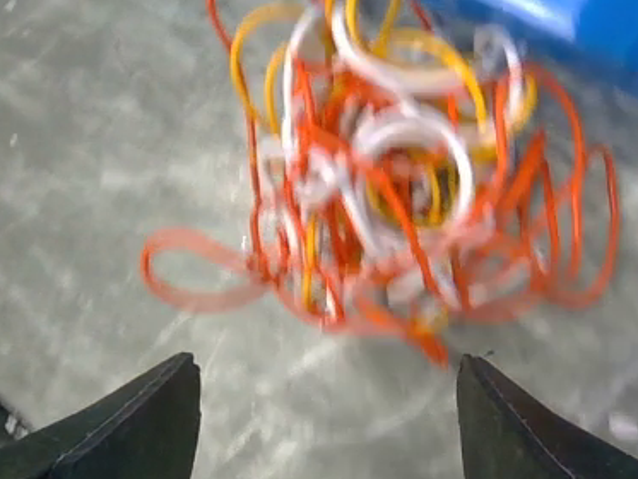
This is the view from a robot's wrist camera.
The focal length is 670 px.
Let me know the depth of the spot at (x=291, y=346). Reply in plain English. That's 20.6cm.
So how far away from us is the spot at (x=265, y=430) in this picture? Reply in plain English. 21.1cm.
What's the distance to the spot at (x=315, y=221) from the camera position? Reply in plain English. It's 16.8cm away.
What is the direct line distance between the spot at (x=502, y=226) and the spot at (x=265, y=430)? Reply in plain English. It's about 9.7cm.
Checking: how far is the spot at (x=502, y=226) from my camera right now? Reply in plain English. I'd say 17.9cm.
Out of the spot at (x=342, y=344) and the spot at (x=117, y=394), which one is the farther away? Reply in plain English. The spot at (x=342, y=344) is further.
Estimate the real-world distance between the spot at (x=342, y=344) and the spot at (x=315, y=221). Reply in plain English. That's roughly 4.9cm.
